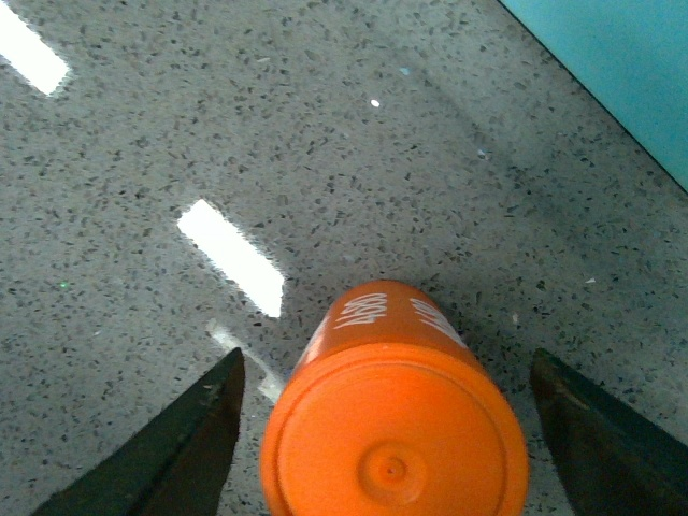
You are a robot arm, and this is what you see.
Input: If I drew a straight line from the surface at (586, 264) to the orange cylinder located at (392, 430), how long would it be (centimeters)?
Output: 10.5
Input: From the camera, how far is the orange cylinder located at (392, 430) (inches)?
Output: 2.7
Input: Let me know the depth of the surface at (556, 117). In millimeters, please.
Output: 137
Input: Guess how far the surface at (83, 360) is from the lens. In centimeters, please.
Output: 15.7
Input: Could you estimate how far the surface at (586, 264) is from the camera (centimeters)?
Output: 14.0
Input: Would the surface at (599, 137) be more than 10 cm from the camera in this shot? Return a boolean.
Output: True
